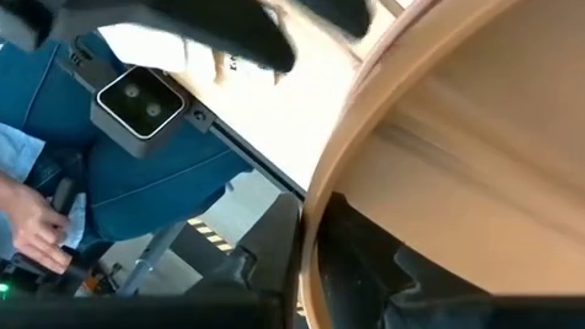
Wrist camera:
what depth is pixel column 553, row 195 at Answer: ~11 cm
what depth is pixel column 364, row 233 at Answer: ~8 cm
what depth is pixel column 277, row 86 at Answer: ~23 cm
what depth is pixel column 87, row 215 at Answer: ~69 cm
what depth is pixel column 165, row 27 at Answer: ~12 cm
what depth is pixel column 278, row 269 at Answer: ~7 cm
